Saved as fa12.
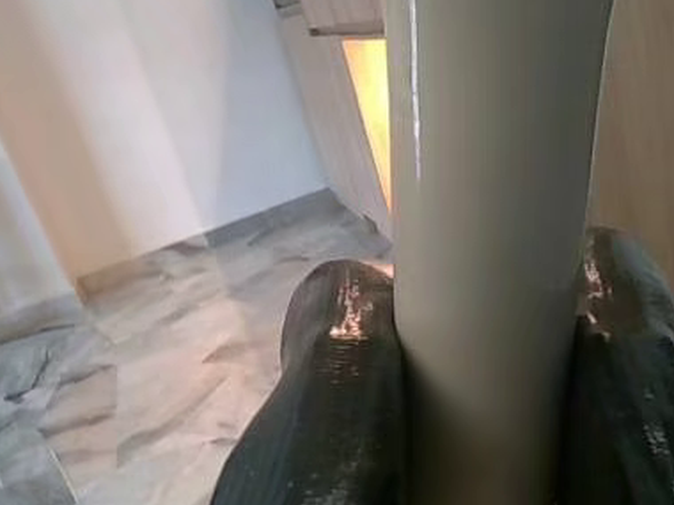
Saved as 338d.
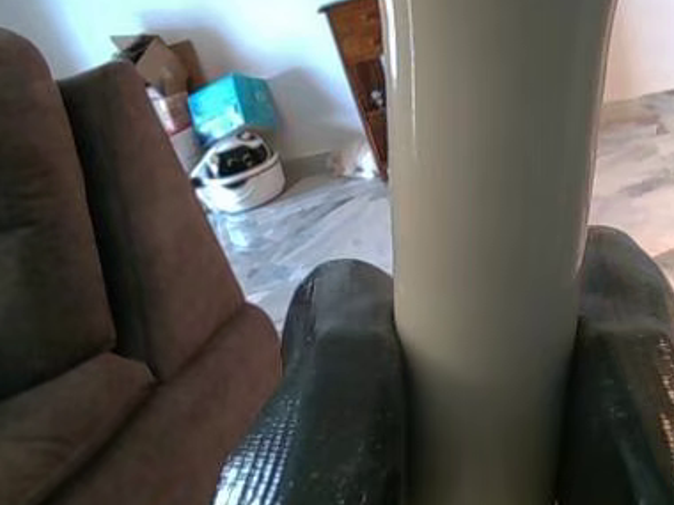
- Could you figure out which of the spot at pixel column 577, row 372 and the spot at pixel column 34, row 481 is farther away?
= spot at pixel column 34, row 481
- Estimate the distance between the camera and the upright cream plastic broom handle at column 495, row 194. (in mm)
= 65
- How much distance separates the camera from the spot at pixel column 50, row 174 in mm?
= 841
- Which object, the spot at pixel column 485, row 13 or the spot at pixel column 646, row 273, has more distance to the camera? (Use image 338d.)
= spot at pixel column 646, row 273
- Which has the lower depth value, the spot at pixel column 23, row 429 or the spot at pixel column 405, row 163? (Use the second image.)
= spot at pixel column 405, row 163
